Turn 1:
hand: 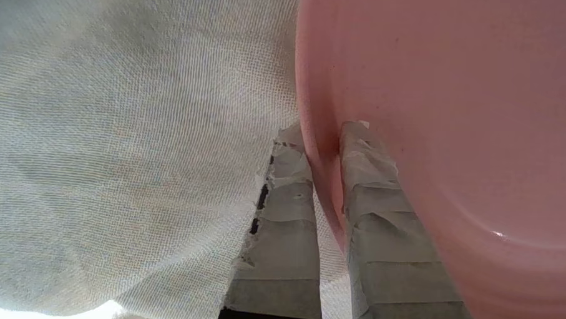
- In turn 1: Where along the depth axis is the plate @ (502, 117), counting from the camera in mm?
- 172 mm
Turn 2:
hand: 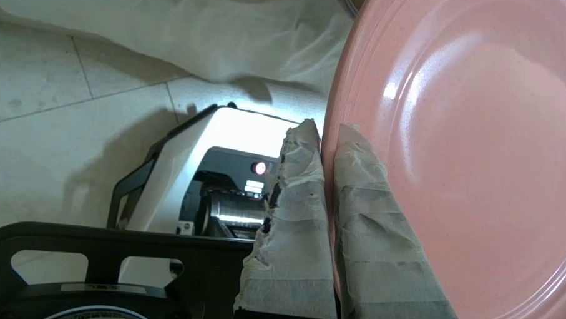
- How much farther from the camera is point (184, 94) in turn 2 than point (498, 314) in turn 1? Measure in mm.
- 906 mm
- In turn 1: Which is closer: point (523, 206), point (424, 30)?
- point (424, 30)
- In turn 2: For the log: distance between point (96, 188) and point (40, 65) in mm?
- 317 mm
